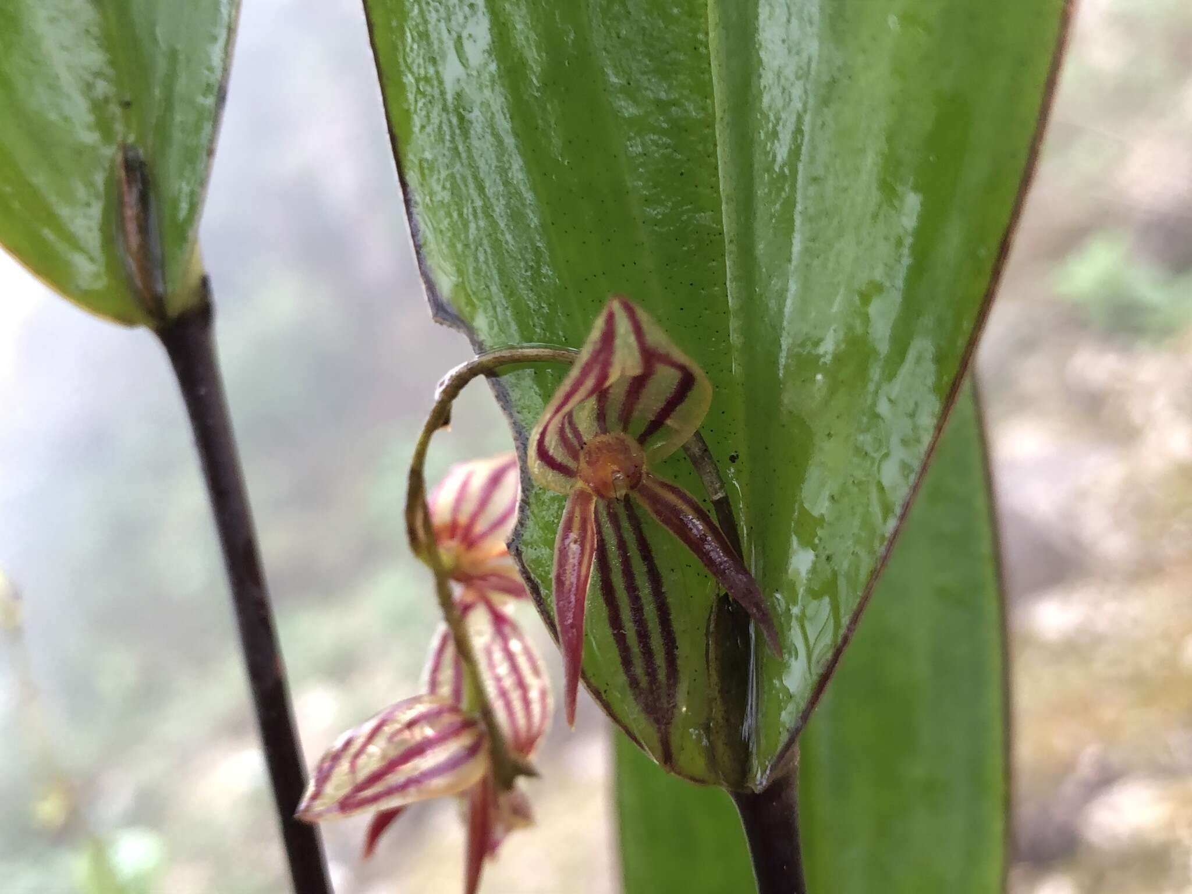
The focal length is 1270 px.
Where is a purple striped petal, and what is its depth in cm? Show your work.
Location: (639, 617)
Opposite edges: (613, 501), (670, 763)
Apparent size = √((670 - 613)² + (763 - 501)²) = 268 px
True size ≈ 1.5 cm
Depth = focal length × true size / apparent size = 1270 × 1.5 / 268 = 7.1 cm
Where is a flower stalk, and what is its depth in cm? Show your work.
Location: (430, 546)
Opposite edges: (463, 364), (502, 789)
Apparent size = √((502 - 463)² + (789 - 364)²) = 427 px
True size ≈ 3.1 cm
Depth = focal length × true size / apparent size = 1270 × 3.1 / 427 = 9.2 cm
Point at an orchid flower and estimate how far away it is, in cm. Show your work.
Location: (615, 465)
Opposite edges: (618, 297), (648, 708)
Apparent size = √((648 - 618)² + (708 - 297)²) = 412 px
True size ≈ 2.3 cm
Depth = focal length × true size / apparent size = 1270 × 2.3 / 412 = 7.1 cm
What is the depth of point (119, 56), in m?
0.09
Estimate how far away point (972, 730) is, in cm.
10.5
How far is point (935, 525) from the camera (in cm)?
10.3
